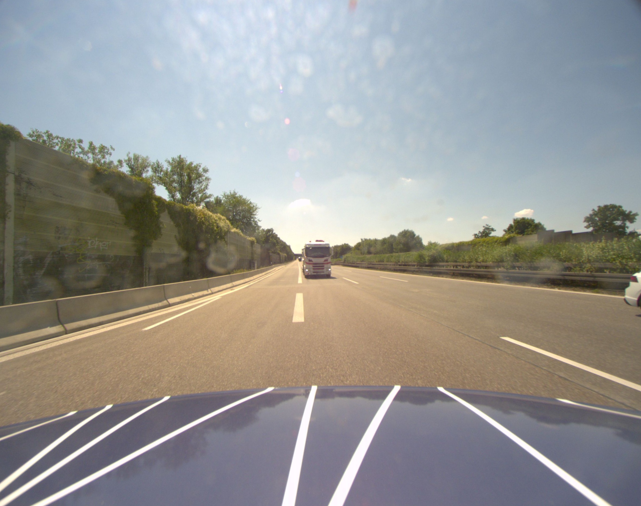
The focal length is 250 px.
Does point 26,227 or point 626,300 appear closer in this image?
point 626,300

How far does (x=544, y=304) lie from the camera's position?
26.4 feet

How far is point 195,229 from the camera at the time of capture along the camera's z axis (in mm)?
14274

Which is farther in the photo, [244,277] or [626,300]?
[244,277]

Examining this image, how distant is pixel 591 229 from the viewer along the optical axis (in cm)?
3319

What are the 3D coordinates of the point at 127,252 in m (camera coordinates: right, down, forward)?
(-7.50, -0.02, 9.30)

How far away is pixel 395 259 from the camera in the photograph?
30670 millimetres

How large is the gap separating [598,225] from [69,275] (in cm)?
5075

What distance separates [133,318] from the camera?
7474mm

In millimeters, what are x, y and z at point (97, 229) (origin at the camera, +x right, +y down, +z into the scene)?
(-7673, -780, 8248)

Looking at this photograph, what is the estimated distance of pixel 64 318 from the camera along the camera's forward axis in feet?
18.8

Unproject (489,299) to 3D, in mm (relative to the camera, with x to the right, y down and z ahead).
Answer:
(6319, 1756, 9287)

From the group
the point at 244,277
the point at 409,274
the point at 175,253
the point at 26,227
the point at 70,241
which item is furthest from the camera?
the point at 409,274

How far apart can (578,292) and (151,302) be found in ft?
43.5

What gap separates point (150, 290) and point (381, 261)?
101ft

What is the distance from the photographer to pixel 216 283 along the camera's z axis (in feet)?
44.8

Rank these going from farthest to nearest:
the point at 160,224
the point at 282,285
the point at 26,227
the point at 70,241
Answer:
the point at 282,285
the point at 160,224
the point at 70,241
the point at 26,227

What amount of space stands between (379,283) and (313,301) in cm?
793

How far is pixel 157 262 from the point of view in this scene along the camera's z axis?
10.9m

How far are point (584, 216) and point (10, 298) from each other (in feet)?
166

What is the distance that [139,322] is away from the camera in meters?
7.28

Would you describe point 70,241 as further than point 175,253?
No

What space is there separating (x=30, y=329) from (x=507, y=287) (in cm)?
1730
